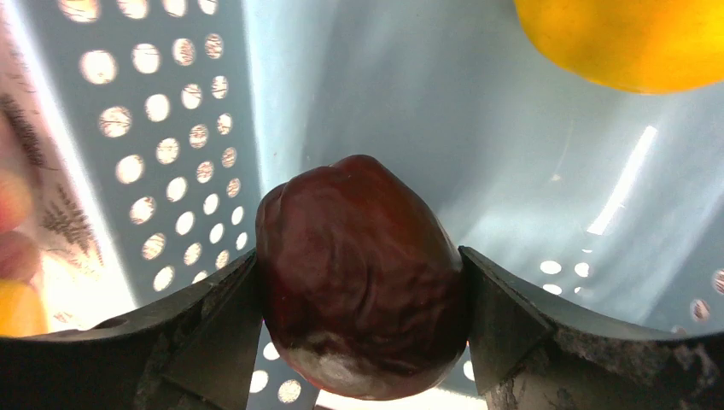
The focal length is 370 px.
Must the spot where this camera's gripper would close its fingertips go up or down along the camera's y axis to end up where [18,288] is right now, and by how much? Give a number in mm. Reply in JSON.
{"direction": "down", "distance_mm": 24}

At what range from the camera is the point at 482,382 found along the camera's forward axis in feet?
0.370

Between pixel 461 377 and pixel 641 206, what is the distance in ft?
0.334

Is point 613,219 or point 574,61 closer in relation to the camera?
point 574,61

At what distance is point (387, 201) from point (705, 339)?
8.1 centimetres

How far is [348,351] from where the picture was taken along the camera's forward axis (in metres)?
0.106

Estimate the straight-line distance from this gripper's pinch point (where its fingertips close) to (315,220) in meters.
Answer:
0.044

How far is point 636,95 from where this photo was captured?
12.8 centimetres

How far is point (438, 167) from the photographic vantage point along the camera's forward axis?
0.161m

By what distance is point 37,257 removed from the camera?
0.712 ft

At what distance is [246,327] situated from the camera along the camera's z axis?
0.372 feet

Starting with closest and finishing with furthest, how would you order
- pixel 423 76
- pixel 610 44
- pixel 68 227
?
1. pixel 610 44
2. pixel 423 76
3. pixel 68 227

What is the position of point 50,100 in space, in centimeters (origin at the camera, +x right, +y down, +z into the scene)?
(-7.7, -2.7, 8.9)

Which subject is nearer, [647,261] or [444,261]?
[444,261]

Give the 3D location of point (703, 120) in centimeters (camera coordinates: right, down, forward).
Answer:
(11.7, -3.0, 12.6)

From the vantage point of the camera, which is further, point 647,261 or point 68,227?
point 68,227

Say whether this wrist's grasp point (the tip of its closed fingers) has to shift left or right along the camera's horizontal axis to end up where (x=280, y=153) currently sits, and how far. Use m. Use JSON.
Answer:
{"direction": "left", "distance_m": 0.040}

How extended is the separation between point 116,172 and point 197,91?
0.139 feet

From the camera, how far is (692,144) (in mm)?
130

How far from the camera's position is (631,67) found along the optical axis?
0.266 feet

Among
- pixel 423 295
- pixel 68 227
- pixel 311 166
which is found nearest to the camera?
pixel 423 295

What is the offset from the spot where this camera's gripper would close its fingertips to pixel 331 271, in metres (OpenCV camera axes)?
(-0.009, 0.000, -0.043)

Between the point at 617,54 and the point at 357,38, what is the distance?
0.302 feet

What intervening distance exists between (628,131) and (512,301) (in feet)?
0.299

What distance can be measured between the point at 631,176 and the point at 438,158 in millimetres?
74

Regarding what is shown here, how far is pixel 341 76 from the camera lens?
0.499ft

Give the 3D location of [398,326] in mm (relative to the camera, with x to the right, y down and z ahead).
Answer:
(9, 34, 106)
